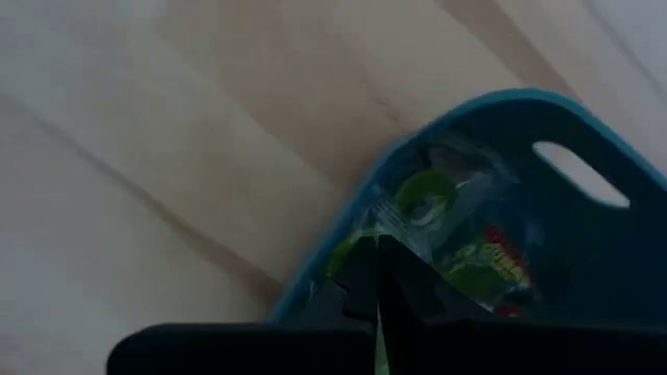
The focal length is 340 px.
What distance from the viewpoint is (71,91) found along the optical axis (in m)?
0.11

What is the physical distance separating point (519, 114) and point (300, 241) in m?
0.10

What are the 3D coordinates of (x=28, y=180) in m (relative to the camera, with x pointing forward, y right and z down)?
(0.115, -0.106, -0.003)

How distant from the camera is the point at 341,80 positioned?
12.3 cm

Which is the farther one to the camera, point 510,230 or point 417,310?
point 510,230

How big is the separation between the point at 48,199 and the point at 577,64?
0.672 ft

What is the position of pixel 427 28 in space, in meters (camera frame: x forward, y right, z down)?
(0.124, 0.034, -0.059)

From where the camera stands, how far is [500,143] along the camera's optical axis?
0.12 m

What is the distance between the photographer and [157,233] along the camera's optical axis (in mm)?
124

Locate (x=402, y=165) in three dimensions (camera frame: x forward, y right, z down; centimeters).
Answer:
(12.1, 2.4, -0.9)

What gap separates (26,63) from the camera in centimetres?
10.9

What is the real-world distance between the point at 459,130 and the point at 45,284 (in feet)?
0.53

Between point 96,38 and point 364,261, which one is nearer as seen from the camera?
point 364,261

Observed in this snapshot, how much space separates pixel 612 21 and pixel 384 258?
0.14 m

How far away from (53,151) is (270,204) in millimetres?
76

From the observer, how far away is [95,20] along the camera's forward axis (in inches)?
4.31

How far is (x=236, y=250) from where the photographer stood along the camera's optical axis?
12.9 centimetres

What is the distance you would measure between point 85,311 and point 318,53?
12.9 cm

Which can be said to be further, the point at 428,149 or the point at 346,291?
the point at 428,149

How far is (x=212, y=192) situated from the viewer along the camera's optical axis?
0.12 metres

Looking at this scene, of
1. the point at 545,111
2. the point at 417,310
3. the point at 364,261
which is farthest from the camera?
the point at 545,111

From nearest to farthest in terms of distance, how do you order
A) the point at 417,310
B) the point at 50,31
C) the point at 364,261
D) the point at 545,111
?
the point at 417,310, the point at 364,261, the point at 50,31, the point at 545,111

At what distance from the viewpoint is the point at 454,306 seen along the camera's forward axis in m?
0.06
